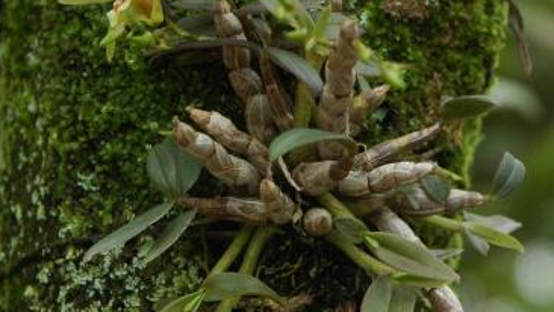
Find the distance between the drooping leaf near (412, 259) and the camera. -> 49.4 centimetres
need width of the drooping leaf near (412, 259) -> 1.0 centimetres
